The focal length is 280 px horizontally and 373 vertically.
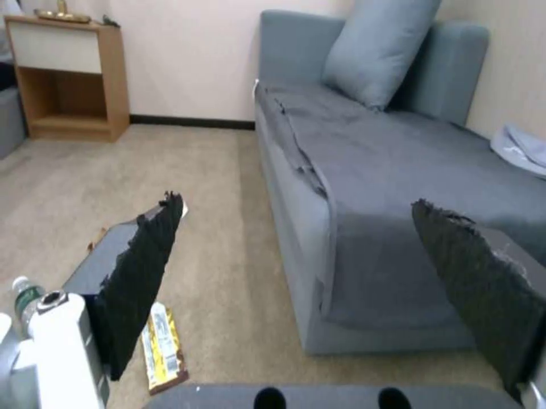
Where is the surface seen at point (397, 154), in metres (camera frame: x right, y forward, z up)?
(0.324, 0.723, 0.102)

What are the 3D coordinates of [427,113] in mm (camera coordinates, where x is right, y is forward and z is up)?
(631, 1130, 285)

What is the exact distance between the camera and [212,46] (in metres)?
1.72

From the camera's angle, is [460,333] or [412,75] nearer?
[460,333]

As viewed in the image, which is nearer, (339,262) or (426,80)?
(339,262)

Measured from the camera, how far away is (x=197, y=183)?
4.060 ft

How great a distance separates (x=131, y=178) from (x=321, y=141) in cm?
89.1

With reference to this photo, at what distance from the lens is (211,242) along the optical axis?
36.56 inches

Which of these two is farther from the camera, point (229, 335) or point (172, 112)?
point (172, 112)

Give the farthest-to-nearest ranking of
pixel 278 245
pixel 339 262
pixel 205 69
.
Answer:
pixel 205 69
pixel 278 245
pixel 339 262

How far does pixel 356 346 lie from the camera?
0.63m

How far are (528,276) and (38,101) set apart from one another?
6.361 ft

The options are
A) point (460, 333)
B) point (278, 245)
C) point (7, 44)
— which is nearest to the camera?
point (460, 333)

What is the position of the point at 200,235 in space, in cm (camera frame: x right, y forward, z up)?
(-25.1, 94.9, -7.6)

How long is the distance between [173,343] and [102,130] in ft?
4.04

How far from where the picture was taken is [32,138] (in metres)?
1.42

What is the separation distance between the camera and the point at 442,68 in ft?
3.49

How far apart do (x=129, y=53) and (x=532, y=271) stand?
197.9cm

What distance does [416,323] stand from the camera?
0.55m

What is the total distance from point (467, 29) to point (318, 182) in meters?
0.89

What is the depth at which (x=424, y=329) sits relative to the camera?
599mm

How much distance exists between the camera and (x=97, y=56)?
1354 millimetres

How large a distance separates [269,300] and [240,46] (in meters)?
1.38
